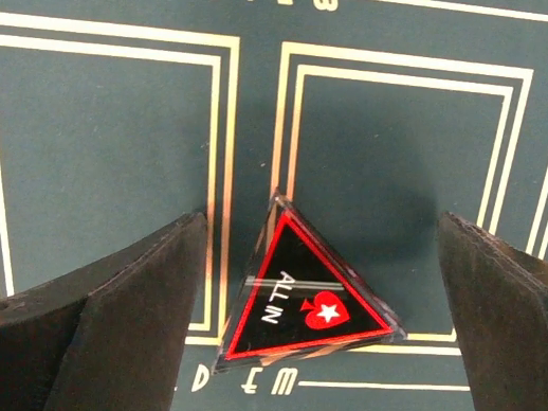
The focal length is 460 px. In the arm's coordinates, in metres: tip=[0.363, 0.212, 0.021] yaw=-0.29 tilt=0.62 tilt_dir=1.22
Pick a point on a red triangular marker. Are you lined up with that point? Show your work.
Red triangular marker: at (308, 311)
Going straight down, the gripper lands at: (315, 246)
Error right in the picture ≈ -0.002 m
Error up in the picture ≈ -0.025 m
Picture right, in the arm's axes = (cos(yaw), sin(yaw)) = (cos(-0.29), sin(-0.29)) = (0.958, -0.286)
Picture up, in the arm's axes = (-sin(yaw), cos(yaw)) = (0.286, 0.958)
Move = error right × picture right + error up × picture up = -0.002 × (0.958, -0.286) + (-0.025) × (0.286, 0.958) = (-0.009, -0.023) m
Goal = tip + move = (0.363, 0.212) + (-0.009, -0.023) = (0.354, 0.189) m
Distance to move = √((-0.009)² + (-0.023)²) = 0.025 m
Lined up (within 0.02 m)? 0.025 ≥ 0.02, so no
